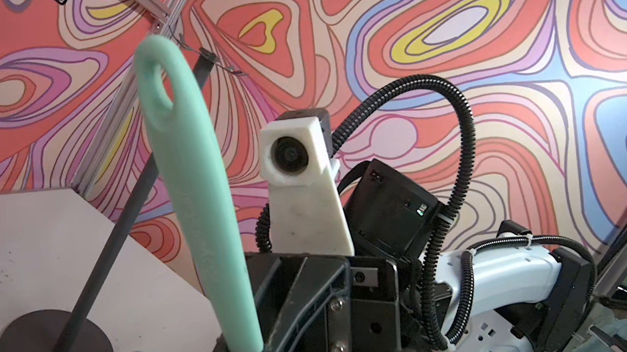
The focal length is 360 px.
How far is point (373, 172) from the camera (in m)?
0.28
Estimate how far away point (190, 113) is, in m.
0.10
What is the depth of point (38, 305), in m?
0.52
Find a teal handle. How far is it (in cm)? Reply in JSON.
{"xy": [178, 126], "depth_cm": 9.8}
